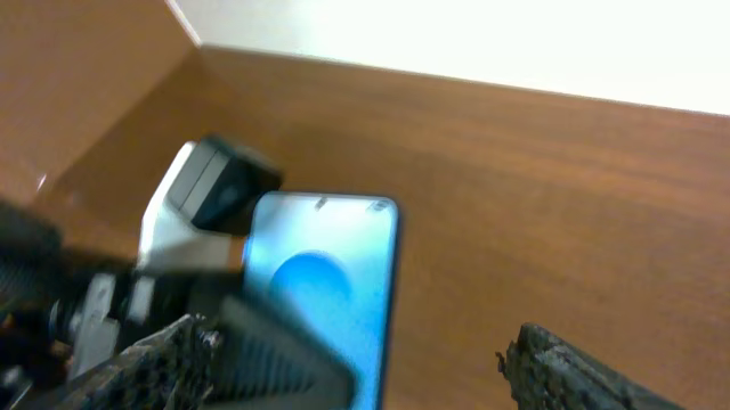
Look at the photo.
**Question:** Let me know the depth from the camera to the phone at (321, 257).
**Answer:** 6.6 inches

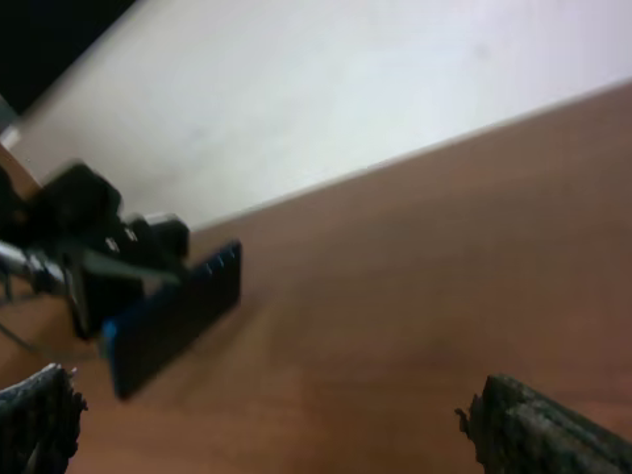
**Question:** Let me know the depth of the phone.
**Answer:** 12.6 inches

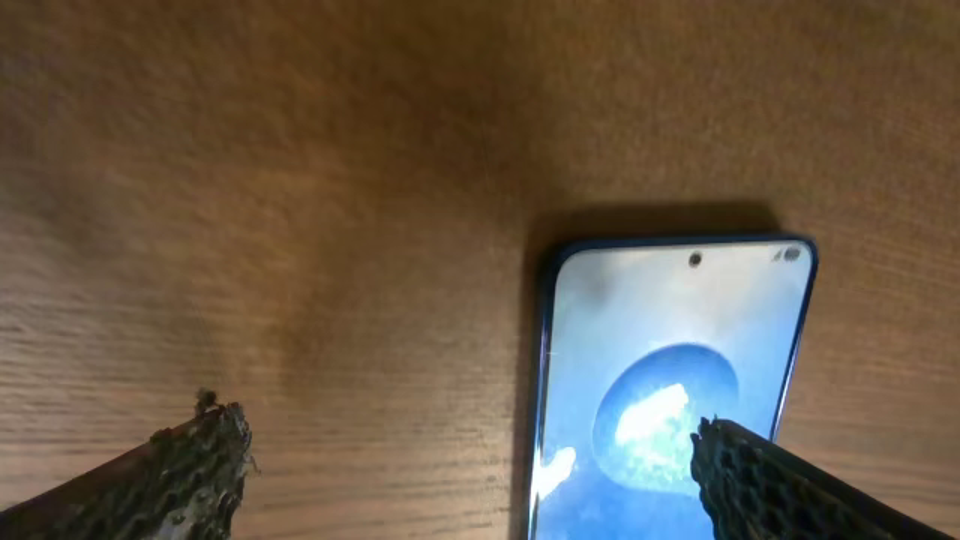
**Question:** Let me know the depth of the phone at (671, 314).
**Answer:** 4.8 inches

